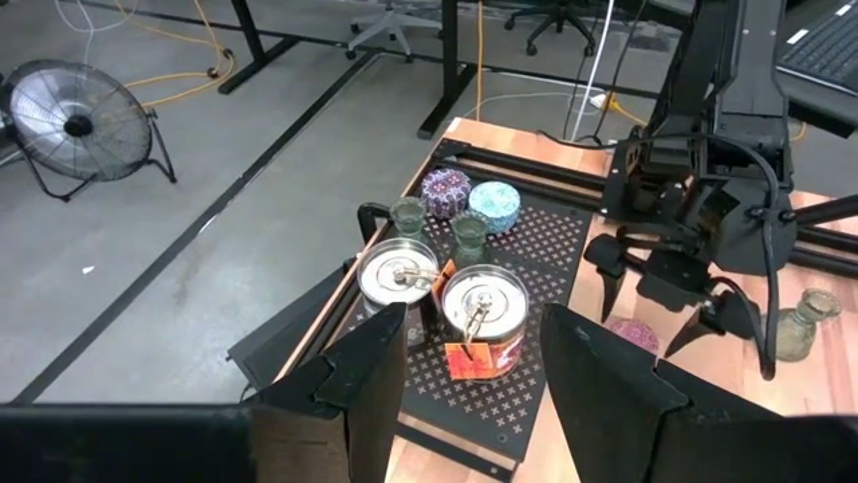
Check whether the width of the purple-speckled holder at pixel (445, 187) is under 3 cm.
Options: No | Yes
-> No
